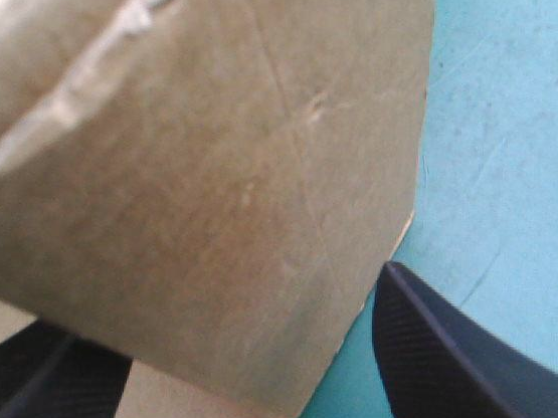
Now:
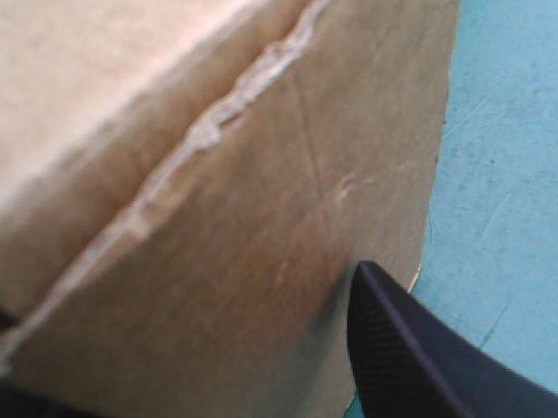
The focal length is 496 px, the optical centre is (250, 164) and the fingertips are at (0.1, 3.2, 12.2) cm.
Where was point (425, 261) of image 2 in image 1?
[418, 208]
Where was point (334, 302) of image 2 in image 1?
[314, 237]
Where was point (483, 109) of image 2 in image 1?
[481, 50]
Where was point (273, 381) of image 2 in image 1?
[249, 310]
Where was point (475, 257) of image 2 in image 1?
[469, 202]
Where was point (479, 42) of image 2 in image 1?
out of view
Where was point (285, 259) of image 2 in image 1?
[251, 180]
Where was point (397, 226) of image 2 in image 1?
[382, 163]
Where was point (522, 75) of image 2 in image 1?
[522, 13]
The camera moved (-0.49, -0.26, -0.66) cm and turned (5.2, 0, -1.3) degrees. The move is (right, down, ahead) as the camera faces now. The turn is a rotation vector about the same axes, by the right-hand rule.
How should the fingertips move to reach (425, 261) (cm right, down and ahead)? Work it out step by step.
In image 1: (418, 208)
Lens distortion: small
Corrected for the turn = (418, 208) rotated by (-5.2, 0, 1.3) degrees = (419, 258)
Shift in x = 419 - 425 = -6 px, too small to triangulate
Depth by eye ≈ 22.6 cm
Right of the camera = (x - centre x) × depth / focal length = (425 - 250) × 22.6 / 496 = 8.0 cm
Down from the camera = (y - centre y) × depth / focal length = (261 - 164) × 22.6 / 496 = 4.4 cm
From the fingertips = (right, down, depth) - fingertips = (8.0, 4.4, 22.6) - (0.1, 3.2, 12.2) = (7.9, 1.2, 10.4) cm
Is that point where the fingertips would close? no
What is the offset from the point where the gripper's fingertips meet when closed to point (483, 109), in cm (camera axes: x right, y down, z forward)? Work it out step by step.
In image 1: (481, 50)
Lens distortion: small
Corrected for the turn = (481, 50) rotated by (-5.2, 0, 1.3) degrees = (479, 102)
Shift in y = 102 - 109 = -7 px, too small to triangulate
Depth by eye ≈ 25.7 cm
Right of the camera ≈ 11.9 cm
Down from the camera ≈ -2.9 cm
From the fingertips = (right, down, depth) - fingertips = (11.9, -2.9, 25.7) - (0.1, 3.2, 12.2) = (11.8, -6.1, 13.5) cm
Is that point where the fingertips would close? no
